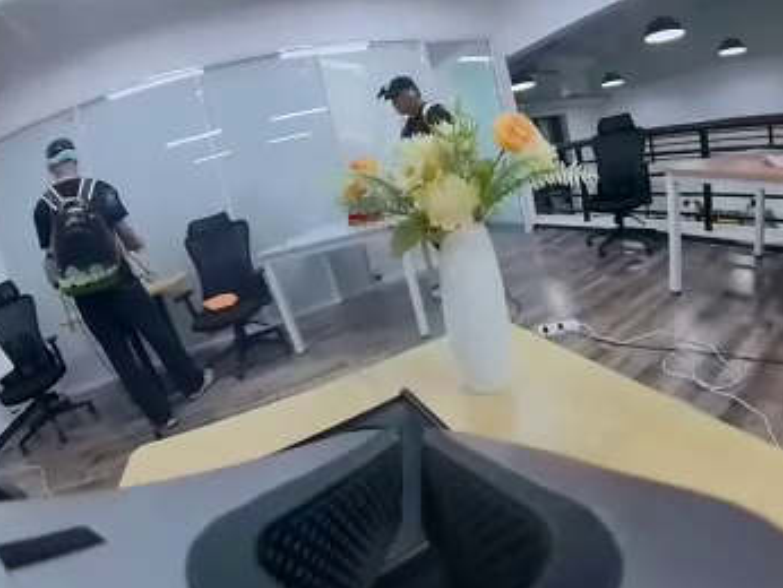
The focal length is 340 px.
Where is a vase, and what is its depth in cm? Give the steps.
Pixel: (476, 306)
Endpoints: (445, 315), (506, 305)
Size in the image = √((506 − 445)² + (315 − 305)²) = 62 px
True size ≈ 6.0 cm
Distance from the camera = focal length × true size ÷ size in the image = 340 × 6.0 ÷ 62 = 32.9 cm
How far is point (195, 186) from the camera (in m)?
2.488
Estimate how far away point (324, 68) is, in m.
2.769
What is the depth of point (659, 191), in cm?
264.7
